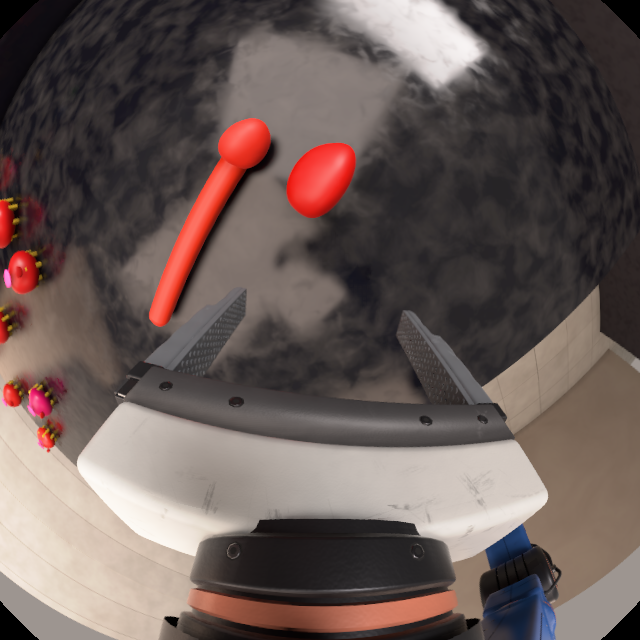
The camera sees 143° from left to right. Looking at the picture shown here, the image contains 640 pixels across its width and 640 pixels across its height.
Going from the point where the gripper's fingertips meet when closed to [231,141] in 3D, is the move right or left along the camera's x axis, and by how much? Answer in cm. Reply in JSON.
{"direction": "left", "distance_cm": 8.4}

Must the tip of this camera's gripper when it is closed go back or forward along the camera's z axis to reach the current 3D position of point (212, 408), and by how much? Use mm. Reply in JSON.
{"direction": "back", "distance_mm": 143}

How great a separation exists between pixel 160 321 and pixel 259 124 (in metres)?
0.255

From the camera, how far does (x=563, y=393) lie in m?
1.378

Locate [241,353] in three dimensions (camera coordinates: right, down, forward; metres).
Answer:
(-0.106, 0.045, 0.332)

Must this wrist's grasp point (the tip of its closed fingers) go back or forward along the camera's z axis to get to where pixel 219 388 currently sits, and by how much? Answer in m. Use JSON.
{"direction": "back", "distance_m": 0.135}

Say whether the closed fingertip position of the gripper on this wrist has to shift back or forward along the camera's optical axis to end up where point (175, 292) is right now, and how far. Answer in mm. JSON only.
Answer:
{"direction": "forward", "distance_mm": 65}

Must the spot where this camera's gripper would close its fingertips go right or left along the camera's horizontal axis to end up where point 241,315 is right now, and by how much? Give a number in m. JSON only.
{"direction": "left", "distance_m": 0.065}

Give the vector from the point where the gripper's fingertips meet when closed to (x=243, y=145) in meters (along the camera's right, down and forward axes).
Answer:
(-0.073, -0.154, -0.018)

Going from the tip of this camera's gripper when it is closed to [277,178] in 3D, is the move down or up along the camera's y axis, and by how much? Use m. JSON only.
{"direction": "up", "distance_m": 0.147}

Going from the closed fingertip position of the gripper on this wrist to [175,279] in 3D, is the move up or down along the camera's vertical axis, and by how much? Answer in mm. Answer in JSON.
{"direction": "up", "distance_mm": 41}

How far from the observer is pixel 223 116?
8.37 inches

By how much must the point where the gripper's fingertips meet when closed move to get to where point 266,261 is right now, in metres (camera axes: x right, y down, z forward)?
(-0.064, -0.060, 0.075)

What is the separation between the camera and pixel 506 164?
0.223 metres

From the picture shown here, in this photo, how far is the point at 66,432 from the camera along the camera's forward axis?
18.89 inches

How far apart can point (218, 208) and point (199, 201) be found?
2.2cm

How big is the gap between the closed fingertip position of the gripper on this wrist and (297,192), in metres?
0.110

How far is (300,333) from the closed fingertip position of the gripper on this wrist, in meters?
0.116

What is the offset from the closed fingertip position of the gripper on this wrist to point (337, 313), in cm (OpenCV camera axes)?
(1.8, -0.2, 10.0)
